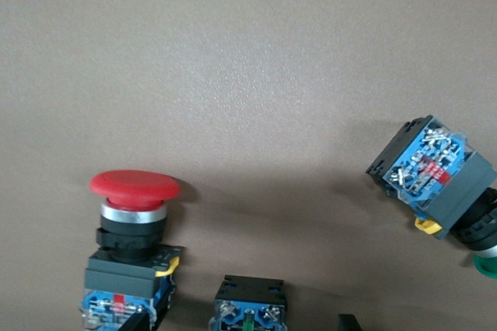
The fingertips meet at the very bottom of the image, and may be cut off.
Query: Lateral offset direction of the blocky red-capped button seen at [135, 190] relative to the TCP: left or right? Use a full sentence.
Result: Compared with the jaws, the blocky red-capped button seen at [135, 190] is off to the left.
